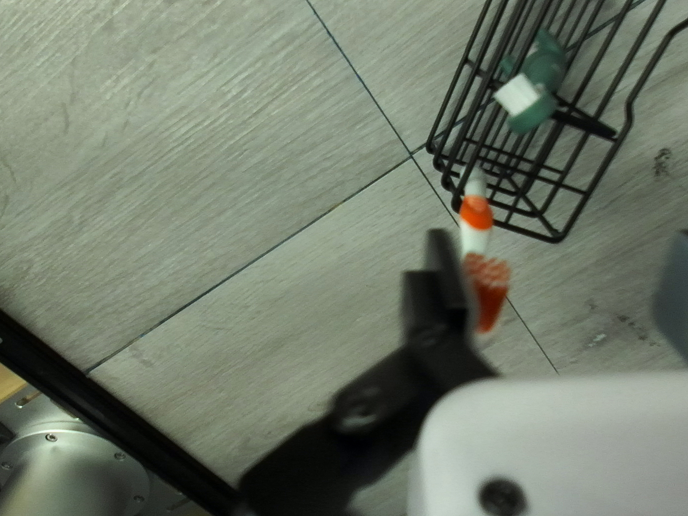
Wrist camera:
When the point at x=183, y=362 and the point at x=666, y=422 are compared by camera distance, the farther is the point at x=183, y=362.
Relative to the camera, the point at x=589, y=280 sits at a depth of 375 mm.
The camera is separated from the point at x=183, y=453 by 457 mm.
